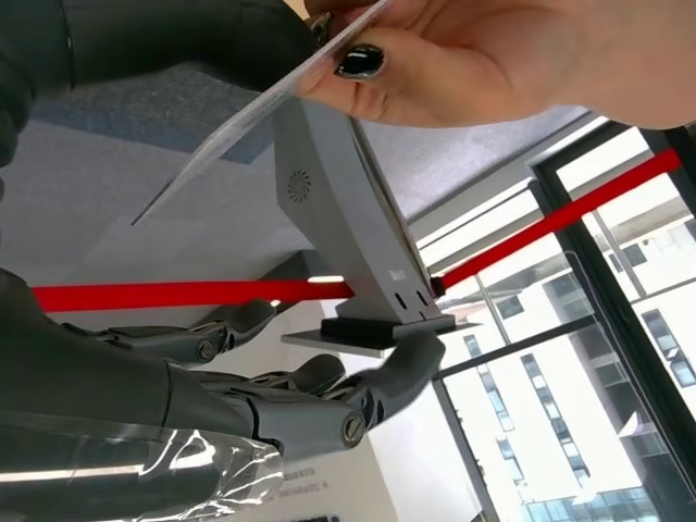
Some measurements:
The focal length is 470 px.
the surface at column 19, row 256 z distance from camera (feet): 6.9
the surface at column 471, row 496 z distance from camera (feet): 11.8
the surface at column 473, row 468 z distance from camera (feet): 12.1
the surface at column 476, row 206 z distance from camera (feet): 11.8
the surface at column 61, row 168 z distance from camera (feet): 5.4
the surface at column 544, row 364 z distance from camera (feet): 11.5
